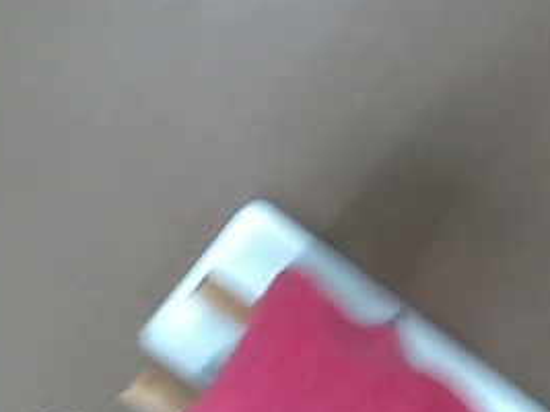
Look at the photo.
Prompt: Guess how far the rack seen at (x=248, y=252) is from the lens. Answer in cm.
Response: 46.9 centimeters

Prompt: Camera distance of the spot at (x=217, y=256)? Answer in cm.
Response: 47.1 centimeters

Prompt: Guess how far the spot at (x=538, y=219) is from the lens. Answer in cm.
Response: 46.5 centimeters

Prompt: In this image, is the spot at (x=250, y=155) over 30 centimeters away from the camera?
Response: yes

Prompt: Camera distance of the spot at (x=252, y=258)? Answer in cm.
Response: 47.0 centimeters

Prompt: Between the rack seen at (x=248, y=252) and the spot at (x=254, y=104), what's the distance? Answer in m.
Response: 0.085 meters

